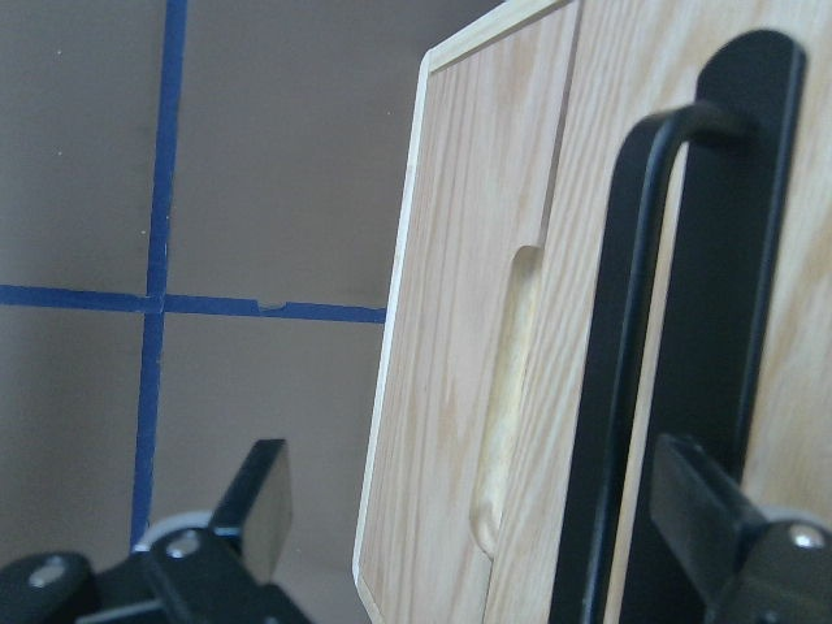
- Gripper needs to go left or right to reach the handle located at [737, 122]? Return JSON.
- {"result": "right"}
- Going by the picture from the wrist, should the gripper shift up or shift down to point at the handle located at [737, 122]? Return JSON.
- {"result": "up"}
- Camera-to-handle located at [737, 122] range? Report lengths in inches. Return JSON.
- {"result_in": 5.7}
